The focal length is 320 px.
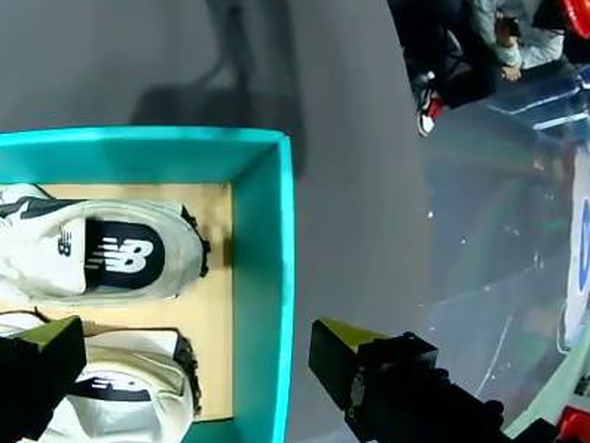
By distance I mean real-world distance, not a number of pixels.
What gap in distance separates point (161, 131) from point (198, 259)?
0.300 feet

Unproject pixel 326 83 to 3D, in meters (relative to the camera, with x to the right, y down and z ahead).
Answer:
(0.046, -0.170, 0.371)

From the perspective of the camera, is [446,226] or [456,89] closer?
[456,89]

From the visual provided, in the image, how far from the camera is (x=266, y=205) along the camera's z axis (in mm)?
219

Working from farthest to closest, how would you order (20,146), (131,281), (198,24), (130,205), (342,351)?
1. (198,24)
2. (131,281)
3. (130,205)
4. (20,146)
5. (342,351)

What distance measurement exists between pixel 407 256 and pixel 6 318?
0.50 m

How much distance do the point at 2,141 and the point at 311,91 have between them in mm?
328

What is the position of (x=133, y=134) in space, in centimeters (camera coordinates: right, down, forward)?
(-8.9, -5.0, 15.5)

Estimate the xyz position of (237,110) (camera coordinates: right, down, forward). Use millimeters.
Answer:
(-59, -120, 324)

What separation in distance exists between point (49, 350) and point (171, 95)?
0.29 metres

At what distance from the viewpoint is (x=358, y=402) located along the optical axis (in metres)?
0.08

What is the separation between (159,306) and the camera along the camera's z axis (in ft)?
0.93

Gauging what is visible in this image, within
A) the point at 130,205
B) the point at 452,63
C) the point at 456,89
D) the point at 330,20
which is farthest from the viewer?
the point at 452,63

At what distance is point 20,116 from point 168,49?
18.5cm

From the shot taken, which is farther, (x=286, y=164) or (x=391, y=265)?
(x=391, y=265)

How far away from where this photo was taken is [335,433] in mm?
384

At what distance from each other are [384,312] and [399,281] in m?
0.05

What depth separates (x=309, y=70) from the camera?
36.2 cm

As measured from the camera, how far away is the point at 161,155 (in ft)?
0.63

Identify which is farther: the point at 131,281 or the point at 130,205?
the point at 131,281

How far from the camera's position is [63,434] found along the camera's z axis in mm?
157

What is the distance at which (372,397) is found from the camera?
7.3cm

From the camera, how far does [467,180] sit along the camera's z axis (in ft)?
5.49
